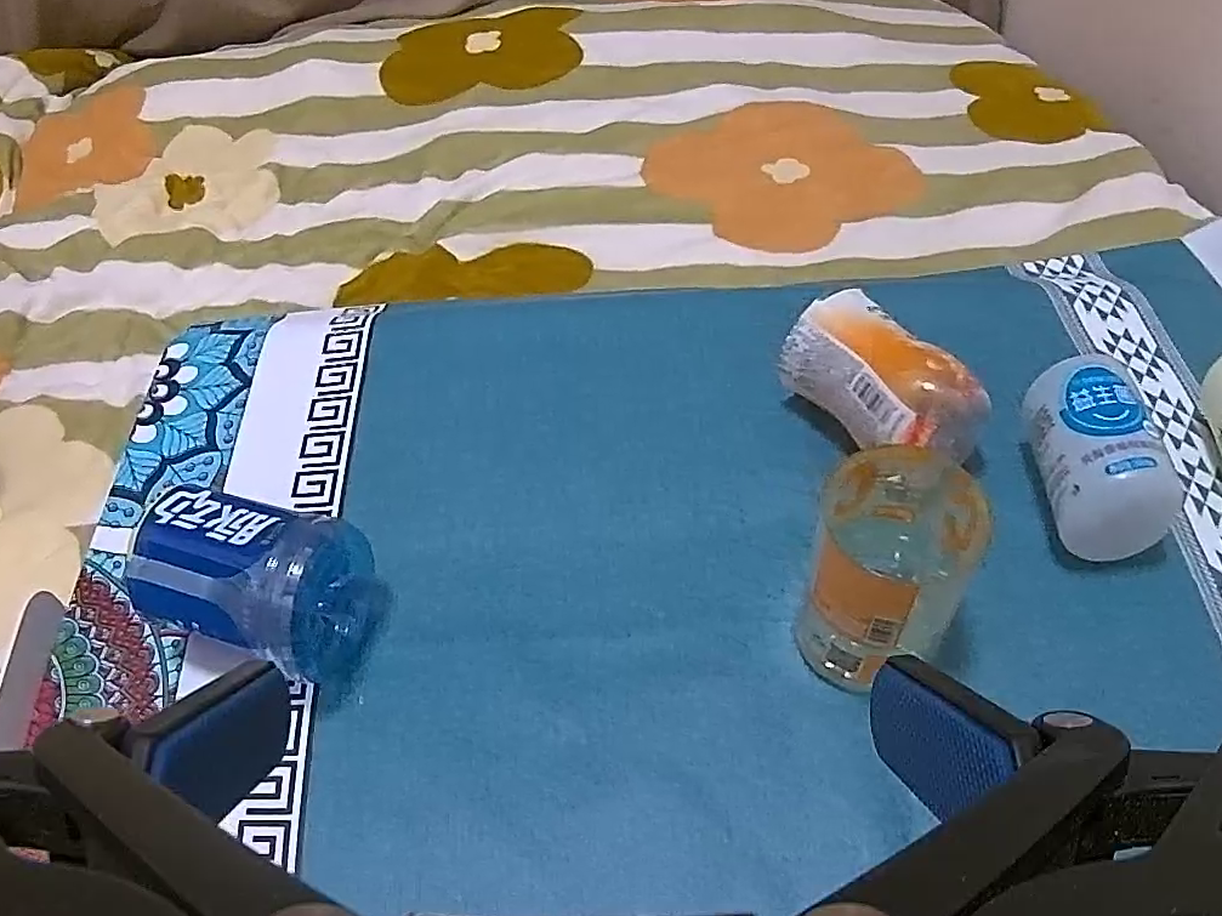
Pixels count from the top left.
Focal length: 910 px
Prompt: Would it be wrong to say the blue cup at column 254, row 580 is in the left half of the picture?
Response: no

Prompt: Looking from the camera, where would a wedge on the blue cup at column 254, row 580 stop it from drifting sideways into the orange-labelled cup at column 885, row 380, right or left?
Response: right

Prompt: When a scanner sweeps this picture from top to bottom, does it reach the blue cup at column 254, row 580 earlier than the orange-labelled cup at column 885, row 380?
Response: no

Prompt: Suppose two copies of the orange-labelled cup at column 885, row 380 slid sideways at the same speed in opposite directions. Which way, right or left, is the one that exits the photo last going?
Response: left

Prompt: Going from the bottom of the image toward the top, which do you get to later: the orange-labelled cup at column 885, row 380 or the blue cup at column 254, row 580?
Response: the orange-labelled cup

